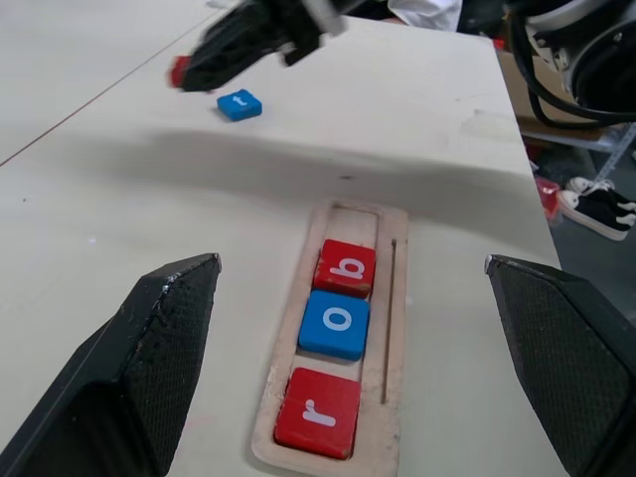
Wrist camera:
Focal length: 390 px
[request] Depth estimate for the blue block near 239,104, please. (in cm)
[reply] 34.4
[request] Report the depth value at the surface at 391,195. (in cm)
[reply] 28.4
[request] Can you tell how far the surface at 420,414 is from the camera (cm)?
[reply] 17.1
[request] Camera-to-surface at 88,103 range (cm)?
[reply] 34.1
